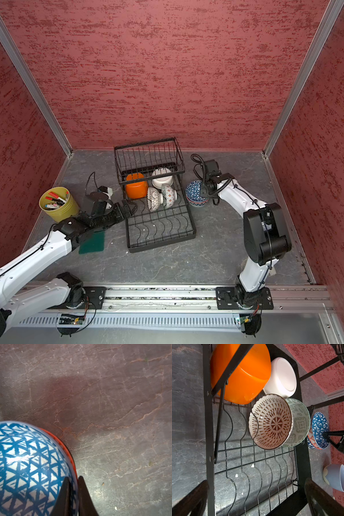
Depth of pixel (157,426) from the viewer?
It's roughly 19.8 centimeters from the lens.
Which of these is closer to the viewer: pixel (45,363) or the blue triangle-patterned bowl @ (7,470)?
The blue triangle-patterned bowl @ (7,470) is closest.
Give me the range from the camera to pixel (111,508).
The depth is 18.6 centimeters.
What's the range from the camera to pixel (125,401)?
The depth is 19.0 centimeters.
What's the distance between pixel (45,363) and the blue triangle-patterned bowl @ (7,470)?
Roughly 17.4 centimeters.
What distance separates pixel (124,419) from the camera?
Its depth is about 19.0 centimeters.
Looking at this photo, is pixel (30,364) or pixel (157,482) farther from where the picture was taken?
Pixel (157,482) is more distant.
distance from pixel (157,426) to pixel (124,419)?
About 6.1 centimeters, straight-line.
